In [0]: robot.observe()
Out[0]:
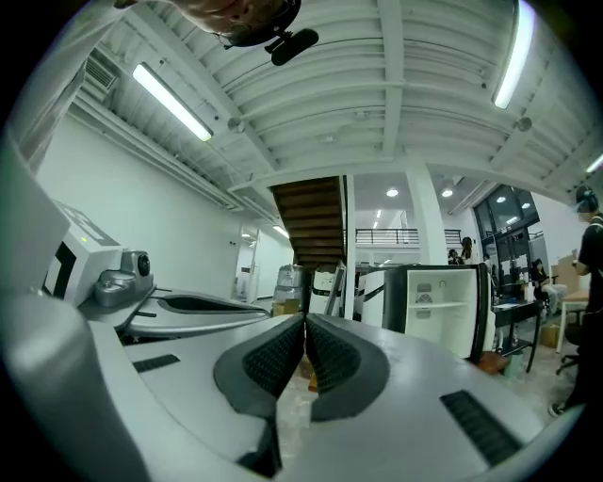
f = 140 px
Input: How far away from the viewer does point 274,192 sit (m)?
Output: approximately 3.22 metres
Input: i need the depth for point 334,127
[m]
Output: approximately 1.80 metres
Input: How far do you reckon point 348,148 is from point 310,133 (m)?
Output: approximately 0.70 metres
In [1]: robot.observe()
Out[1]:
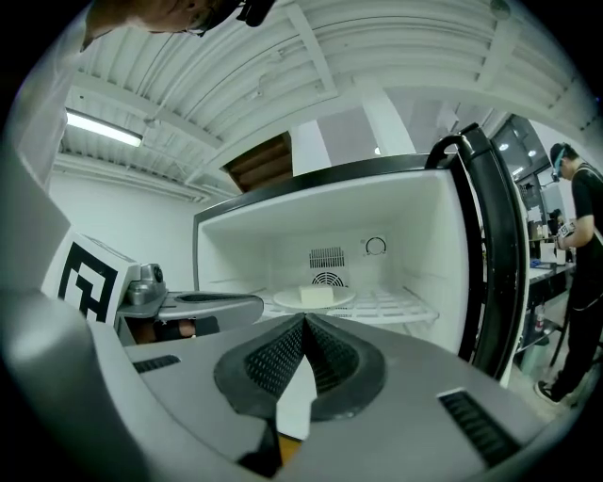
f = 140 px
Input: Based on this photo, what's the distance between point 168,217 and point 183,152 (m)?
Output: approximately 1.76 metres
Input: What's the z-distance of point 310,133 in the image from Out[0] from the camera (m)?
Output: approximately 1.95 metres
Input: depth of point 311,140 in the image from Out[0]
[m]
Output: approximately 2.10 metres
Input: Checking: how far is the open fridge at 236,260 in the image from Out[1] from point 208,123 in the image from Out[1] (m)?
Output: approximately 2.78 metres
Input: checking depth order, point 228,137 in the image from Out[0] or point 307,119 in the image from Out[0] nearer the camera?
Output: point 307,119 in the image from Out[0]
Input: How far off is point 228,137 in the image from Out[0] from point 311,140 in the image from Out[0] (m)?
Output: approximately 1.48 metres
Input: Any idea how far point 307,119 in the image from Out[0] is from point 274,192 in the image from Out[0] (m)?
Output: approximately 1.80 metres
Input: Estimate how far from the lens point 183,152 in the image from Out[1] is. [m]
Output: approximately 2.11 metres
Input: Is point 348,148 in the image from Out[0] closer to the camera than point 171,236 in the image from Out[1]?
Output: yep
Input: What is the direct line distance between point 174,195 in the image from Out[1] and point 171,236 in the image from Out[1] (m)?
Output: approximately 1.08 metres
